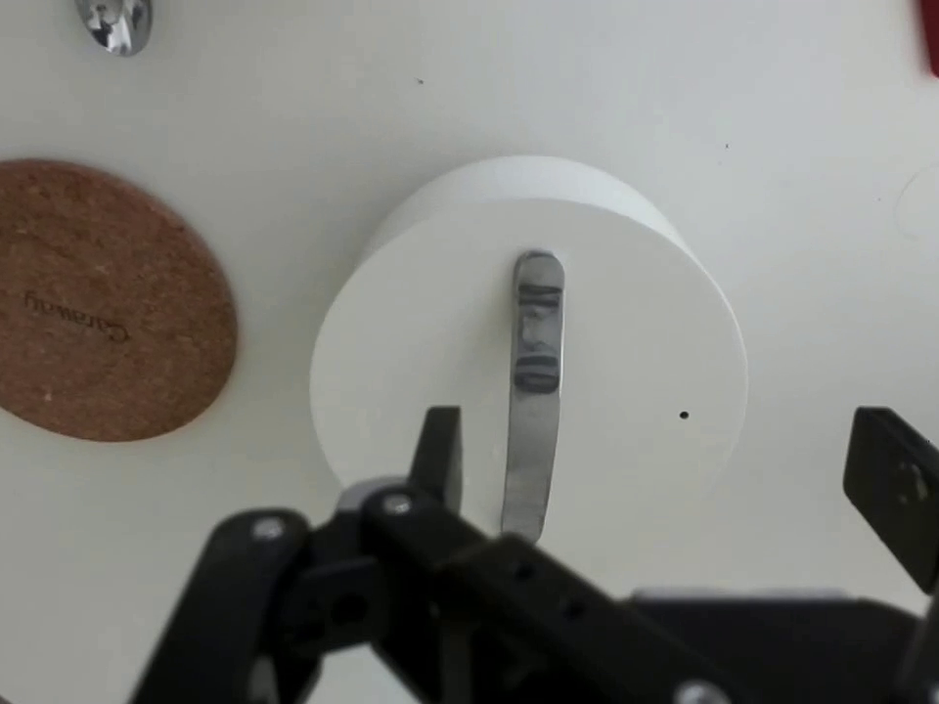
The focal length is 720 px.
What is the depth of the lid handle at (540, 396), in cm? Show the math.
Actual size ≈ 2.1 cm
Edge pixels: (509, 395), (560, 398)
Apparent size = √((560 − 509)² + (398 − 395)²) = 51 px
Depth = focal length × actual size / apparent size = 720 × 2.1 / 51 = 29.6 cm
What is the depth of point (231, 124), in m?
0.39
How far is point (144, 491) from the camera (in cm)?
50.7
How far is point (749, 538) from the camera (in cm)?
55.1
